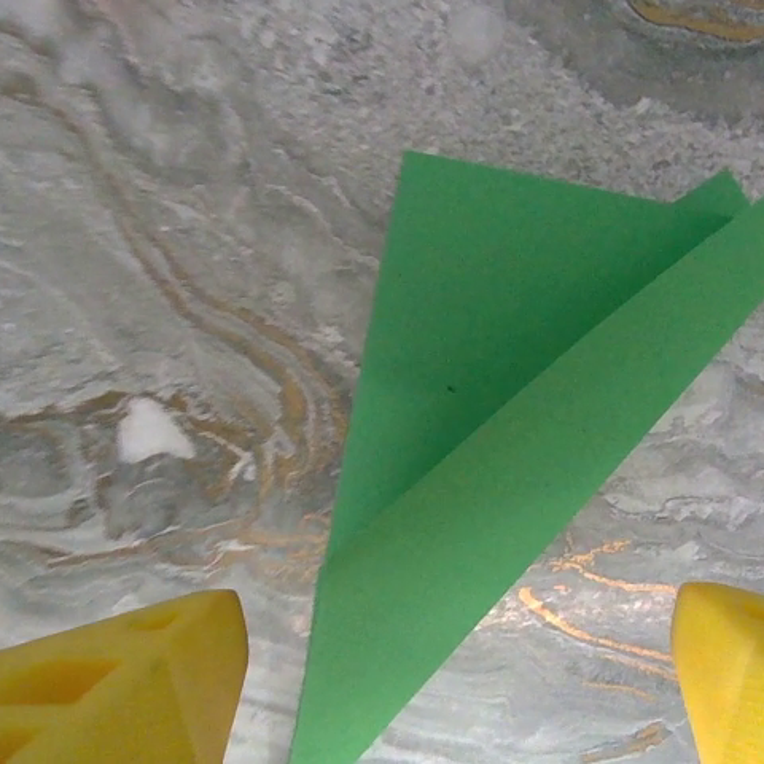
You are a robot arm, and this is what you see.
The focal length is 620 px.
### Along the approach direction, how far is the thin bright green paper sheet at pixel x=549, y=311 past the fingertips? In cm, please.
The approach-axis offset between the TCP and the thin bright green paper sheet at pixel x=549, y=311 is 6.7 centimeters.

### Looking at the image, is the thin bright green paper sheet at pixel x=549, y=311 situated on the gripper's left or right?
The thin bright green paper sheet at pixel x=549, y=311 is positioned to the gripper's right.

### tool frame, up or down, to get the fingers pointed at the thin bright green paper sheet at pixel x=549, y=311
In the gripper's frame, the vertical direction toward the thin bright green paper sheet at pixel x=549, y=311 is up.

